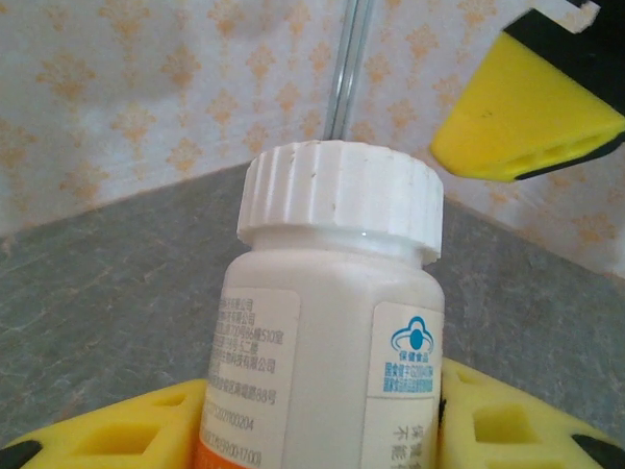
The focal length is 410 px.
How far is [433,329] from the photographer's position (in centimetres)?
6.9

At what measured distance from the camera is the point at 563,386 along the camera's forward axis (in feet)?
1.294

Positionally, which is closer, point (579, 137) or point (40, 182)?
point (579, 137)

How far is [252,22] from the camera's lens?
1.916ft

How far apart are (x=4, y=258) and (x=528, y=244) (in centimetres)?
67.3

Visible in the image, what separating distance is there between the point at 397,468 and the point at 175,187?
58.1 cm

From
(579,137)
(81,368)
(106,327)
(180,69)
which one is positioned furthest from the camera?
(180,69)

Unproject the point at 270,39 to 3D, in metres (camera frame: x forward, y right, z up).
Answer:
(0.623, -0.064, 0.298)

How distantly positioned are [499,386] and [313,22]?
2.328ft

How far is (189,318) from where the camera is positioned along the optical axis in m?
0.389

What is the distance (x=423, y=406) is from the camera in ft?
0.213

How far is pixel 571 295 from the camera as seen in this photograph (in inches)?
20.65

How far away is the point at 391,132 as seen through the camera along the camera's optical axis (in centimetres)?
77.6

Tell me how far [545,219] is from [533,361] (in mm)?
319

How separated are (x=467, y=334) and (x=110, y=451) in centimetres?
42.2

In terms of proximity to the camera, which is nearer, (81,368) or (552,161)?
(552,161)

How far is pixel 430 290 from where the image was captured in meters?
0.070

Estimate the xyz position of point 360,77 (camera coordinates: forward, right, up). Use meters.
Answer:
(0.775, 0.091, 0.296)

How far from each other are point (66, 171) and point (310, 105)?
44.2cm

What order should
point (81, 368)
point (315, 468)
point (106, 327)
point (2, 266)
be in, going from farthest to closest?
point (2, 266), point (106, 327), point (81, 368), point (315, 468)

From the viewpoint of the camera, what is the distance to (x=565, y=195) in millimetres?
626

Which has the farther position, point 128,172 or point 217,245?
point 128,172

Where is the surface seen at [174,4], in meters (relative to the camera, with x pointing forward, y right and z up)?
(0.485, -0.165, 0.274)
